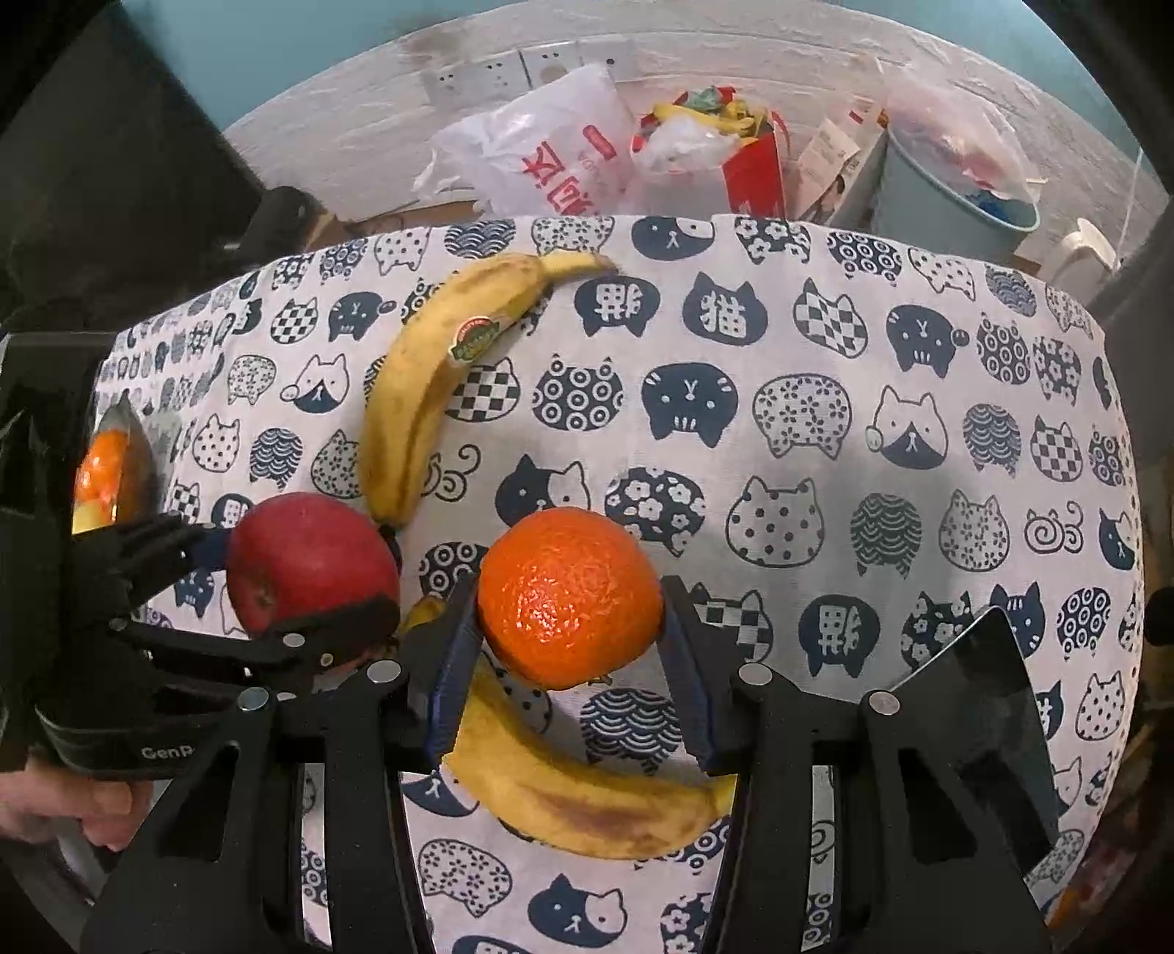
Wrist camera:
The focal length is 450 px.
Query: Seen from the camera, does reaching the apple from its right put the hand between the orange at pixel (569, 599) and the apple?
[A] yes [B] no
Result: A
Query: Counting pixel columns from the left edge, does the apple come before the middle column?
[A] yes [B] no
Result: A
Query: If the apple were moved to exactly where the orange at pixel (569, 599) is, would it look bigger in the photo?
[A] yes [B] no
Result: A
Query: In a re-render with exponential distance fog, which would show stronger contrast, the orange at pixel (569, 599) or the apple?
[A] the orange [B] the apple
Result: A
